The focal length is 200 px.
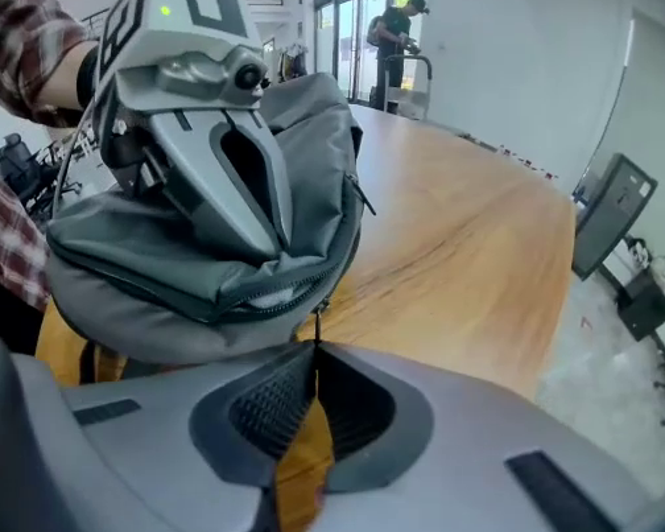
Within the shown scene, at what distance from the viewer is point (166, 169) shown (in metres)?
0.075

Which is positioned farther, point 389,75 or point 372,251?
point 389,75

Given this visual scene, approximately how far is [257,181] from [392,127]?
613 mm

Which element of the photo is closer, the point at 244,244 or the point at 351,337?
the point at 244,244

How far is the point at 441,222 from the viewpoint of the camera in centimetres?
22.7

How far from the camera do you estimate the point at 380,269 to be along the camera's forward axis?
18.0 cm

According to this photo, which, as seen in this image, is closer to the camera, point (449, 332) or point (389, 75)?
point (449, 332)

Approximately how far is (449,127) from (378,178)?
2820 mm

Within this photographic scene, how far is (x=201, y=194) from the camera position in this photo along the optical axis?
0.271 ft

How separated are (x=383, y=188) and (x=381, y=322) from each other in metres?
0.204

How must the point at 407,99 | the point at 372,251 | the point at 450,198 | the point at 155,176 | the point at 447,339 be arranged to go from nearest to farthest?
the point at 155,176 → the point at 447,339 → the point at 372,251 → the point at 450,198 → the point at 407,99

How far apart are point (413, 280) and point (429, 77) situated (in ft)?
6.522

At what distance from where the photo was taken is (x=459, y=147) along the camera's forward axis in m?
0.455

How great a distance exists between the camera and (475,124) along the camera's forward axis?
1.831 m

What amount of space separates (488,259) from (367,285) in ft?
0.481

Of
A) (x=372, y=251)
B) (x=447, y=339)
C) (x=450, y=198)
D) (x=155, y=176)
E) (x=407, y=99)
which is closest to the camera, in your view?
(x=155, y=176)

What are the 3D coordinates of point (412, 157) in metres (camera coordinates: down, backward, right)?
(-0.218, -0.361, 0.167)

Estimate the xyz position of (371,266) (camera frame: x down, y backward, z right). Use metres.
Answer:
(0.000, -0.182, 0.036)

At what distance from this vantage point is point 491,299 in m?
0.160

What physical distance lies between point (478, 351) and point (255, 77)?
0.254 meters

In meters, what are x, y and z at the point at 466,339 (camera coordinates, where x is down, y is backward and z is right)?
(0.059, -0.138, 0.104)

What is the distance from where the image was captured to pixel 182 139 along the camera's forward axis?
0.074 metres

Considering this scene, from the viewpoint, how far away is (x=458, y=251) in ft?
0.647
